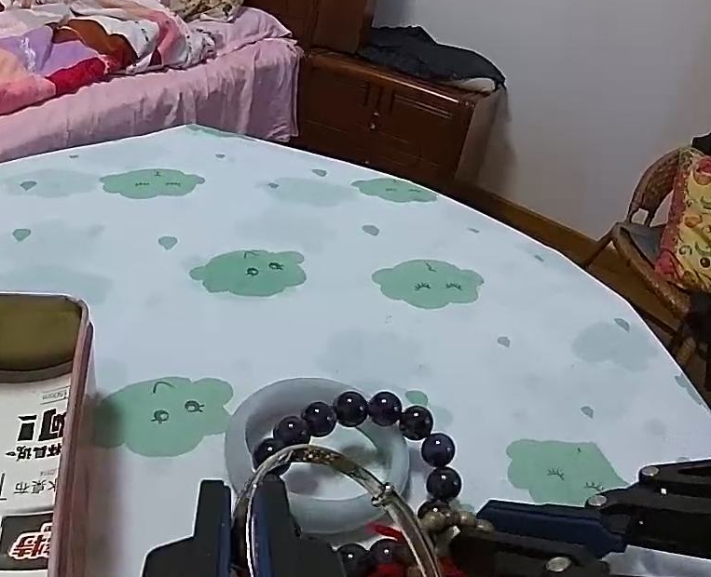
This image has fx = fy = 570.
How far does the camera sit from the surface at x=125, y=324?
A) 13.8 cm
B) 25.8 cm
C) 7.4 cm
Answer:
B
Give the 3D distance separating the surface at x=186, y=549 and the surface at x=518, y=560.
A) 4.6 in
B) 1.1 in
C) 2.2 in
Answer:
A
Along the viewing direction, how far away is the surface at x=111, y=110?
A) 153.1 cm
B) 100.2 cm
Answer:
B
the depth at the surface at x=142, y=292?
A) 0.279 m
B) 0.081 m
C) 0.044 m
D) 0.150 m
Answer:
A
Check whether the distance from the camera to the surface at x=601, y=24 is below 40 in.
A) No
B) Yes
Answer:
A
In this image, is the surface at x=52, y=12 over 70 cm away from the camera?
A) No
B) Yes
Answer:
B
